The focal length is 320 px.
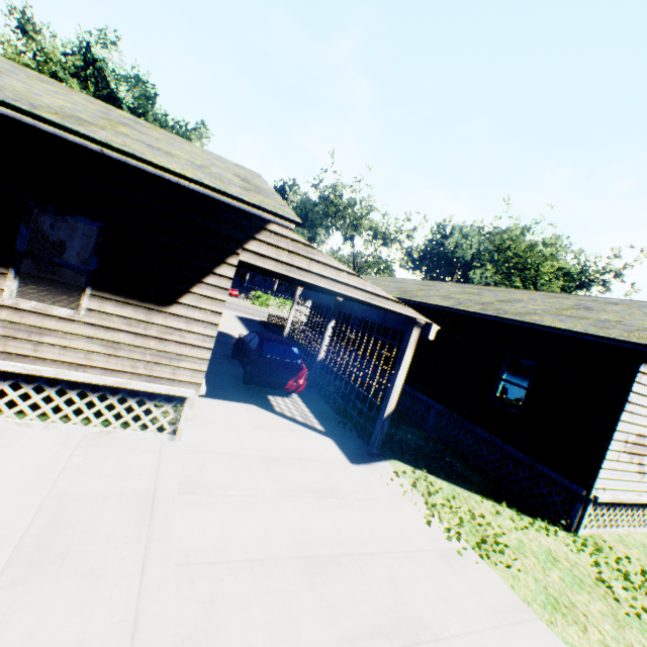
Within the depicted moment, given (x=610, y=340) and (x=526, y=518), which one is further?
(x=526, y=518)

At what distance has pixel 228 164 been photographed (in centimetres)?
903

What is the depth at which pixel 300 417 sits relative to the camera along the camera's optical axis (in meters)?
9.44

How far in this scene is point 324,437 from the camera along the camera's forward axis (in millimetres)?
8547

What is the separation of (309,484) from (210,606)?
2.92m

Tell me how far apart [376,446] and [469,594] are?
148 inches

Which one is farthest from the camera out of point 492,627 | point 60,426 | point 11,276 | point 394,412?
point 394,412

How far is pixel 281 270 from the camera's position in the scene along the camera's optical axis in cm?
638

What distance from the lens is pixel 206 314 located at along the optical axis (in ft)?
19.7

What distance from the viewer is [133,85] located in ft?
201

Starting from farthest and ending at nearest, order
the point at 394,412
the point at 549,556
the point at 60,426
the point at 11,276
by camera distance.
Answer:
the point at 394,412
the point at 549,556
the point at 60,426
the point at 11,276

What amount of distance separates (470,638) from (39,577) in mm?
4902

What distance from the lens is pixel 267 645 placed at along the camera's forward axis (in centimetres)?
323

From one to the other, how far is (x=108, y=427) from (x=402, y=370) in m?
6.35

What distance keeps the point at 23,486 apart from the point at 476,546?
7.17 metres

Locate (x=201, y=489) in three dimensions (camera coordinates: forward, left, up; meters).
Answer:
(5.15, 1.94, -2.65)

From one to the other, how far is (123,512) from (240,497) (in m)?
1.64

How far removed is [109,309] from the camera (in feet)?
17.7

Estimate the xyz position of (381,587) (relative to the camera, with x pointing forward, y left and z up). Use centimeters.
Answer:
(435, -78, -356)

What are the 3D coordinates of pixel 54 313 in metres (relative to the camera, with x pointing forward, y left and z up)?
(5.14, 4.28, 0.15)

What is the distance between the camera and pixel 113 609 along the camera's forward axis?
10.3ft

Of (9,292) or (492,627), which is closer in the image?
(492,627)

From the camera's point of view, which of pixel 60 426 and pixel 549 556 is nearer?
pixel 60 426
